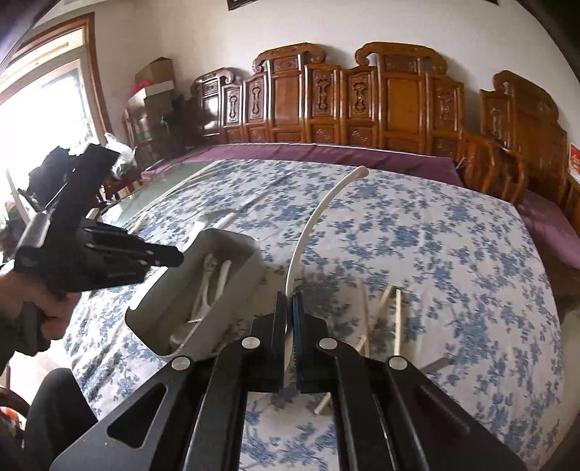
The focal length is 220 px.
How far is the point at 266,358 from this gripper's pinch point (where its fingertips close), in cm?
5.6

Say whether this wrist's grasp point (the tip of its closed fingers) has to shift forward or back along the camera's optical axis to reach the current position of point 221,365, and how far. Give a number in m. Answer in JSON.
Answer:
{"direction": "back", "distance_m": 0.063}

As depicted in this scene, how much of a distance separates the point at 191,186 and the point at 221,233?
414 mm

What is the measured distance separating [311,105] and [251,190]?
36.51 inches

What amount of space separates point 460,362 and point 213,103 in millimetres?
1983

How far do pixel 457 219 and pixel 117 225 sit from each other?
0.93 m

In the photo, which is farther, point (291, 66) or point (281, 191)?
point (291, 66)

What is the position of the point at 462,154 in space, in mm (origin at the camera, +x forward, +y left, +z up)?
(770, -840, 438)

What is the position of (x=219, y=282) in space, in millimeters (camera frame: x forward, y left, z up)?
(320, 103, -56)

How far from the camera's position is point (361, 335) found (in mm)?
239

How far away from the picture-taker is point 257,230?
1.392 feet

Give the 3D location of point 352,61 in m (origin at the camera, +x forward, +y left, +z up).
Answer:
(0.920, -0.364, 1.056)

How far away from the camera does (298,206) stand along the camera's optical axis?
18.55 inches

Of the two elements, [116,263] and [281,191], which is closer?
[116,263]

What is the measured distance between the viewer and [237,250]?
352mm

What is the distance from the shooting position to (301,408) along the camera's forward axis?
0.18m

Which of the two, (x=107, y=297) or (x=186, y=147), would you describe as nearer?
(x=107, y=297)

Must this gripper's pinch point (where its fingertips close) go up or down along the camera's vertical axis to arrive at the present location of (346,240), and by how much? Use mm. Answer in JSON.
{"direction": "up", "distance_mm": 43}

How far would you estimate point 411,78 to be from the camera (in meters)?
0.79

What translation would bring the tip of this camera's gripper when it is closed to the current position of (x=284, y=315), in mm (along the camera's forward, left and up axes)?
(-28, 3, 3)

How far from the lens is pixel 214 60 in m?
1.25

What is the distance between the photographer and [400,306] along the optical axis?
0.838 feet

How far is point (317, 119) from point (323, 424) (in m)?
1.36

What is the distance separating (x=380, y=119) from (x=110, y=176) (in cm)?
194.6

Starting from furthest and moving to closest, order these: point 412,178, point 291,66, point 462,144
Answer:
point 291,66 → point 462,144 → point 412,178

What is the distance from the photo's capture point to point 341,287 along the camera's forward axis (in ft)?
0.98

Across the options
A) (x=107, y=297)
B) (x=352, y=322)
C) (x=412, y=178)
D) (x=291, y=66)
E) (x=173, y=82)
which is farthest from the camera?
(x=173, y=82)
